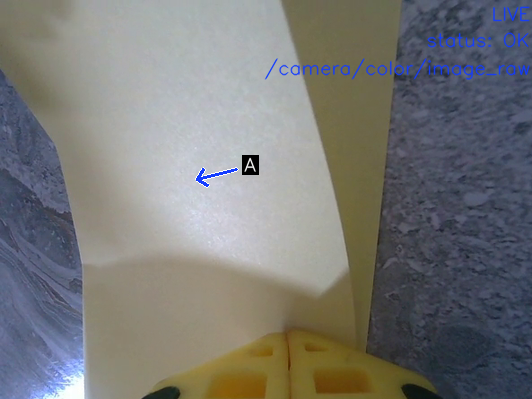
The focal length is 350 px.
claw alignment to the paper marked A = 2.3 cm to the left, 4.3 cm up.
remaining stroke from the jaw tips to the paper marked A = 1.3 cm.
